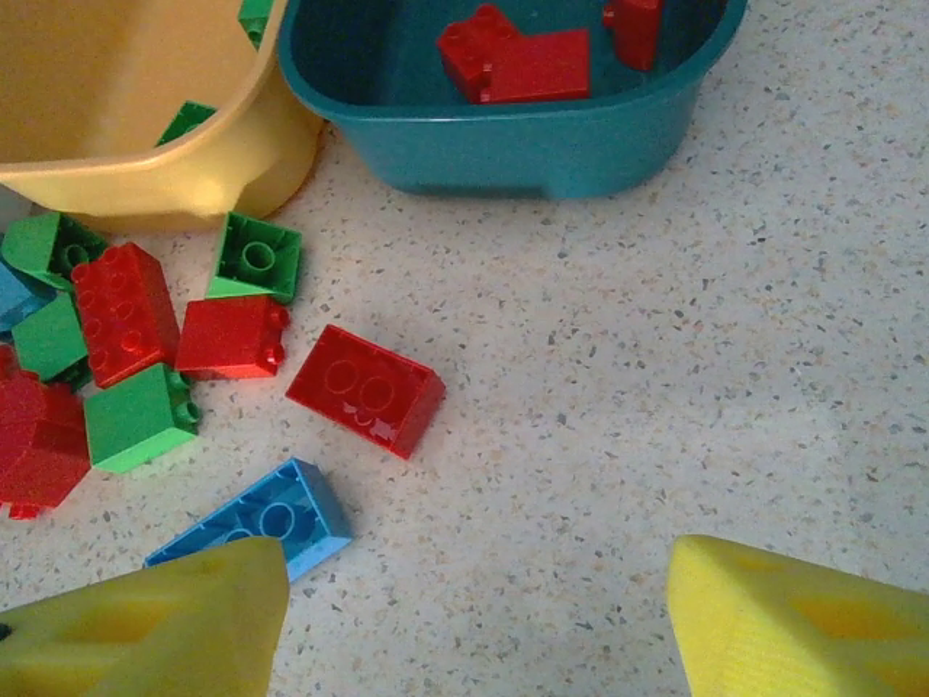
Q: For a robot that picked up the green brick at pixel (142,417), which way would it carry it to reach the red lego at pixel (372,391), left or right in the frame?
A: right
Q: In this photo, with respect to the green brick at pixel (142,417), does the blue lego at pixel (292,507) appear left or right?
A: right
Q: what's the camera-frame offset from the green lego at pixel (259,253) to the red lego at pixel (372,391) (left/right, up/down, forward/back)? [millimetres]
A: right 55, down 56, back 40
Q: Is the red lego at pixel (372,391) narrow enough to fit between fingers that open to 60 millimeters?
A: Yep
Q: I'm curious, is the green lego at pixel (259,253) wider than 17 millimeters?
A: Yep
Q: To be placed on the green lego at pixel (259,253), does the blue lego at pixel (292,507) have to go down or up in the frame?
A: up
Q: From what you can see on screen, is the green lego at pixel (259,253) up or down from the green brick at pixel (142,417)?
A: up
